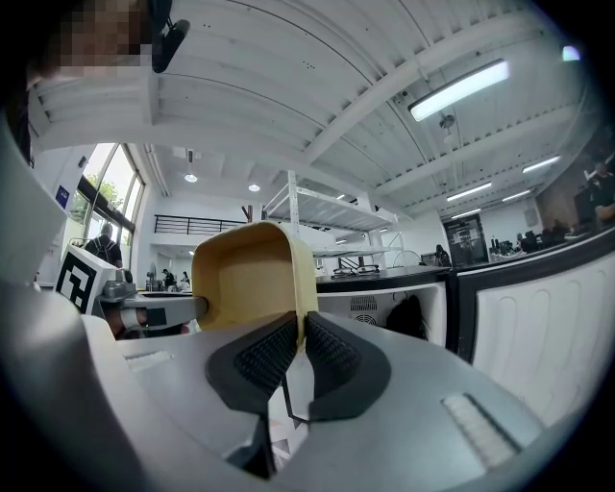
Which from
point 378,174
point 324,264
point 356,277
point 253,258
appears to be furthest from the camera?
point 324,264

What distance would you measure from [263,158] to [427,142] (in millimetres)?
2375

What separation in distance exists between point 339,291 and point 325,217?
1393mm

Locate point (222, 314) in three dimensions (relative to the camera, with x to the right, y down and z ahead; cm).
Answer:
(-10.7, 9.3, 15.9)

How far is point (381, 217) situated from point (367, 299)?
1.544 m

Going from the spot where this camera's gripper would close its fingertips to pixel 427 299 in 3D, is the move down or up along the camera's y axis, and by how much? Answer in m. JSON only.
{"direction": "down", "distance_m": 0.083}

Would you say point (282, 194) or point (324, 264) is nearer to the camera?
point (282, 194)

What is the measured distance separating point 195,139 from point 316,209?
148.0 centimetres

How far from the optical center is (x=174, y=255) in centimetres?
492.6

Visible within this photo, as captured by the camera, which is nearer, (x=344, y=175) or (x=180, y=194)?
(x=344, y=175)

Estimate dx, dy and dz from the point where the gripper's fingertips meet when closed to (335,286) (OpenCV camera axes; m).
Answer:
(0.071, 0.044, 0.195)

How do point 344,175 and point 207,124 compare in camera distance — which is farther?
point 344,175

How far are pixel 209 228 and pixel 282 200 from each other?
583.1 centimetres

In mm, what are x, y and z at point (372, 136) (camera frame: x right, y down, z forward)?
(881, -1399, 1585)

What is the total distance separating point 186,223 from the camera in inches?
199.90

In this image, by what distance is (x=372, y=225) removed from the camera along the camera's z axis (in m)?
2.050

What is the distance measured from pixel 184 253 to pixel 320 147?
22.013 ft

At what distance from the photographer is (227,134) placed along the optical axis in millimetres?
1269

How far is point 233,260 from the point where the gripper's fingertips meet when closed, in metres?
0.106

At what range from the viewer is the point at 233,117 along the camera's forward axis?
1.181 m

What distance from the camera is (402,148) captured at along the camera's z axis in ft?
5.715

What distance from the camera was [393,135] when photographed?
1.512m

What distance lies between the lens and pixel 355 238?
5052mm

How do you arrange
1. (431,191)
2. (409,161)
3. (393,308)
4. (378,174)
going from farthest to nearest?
(431,191), (378,174), (409,161), (393,308)

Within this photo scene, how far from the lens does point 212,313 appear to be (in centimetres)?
15.5

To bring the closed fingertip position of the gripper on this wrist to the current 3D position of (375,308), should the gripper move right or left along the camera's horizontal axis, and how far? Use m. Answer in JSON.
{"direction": "right", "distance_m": 0.234}

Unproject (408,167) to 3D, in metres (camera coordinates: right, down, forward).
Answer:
(1.901, -1.375, 2.184)
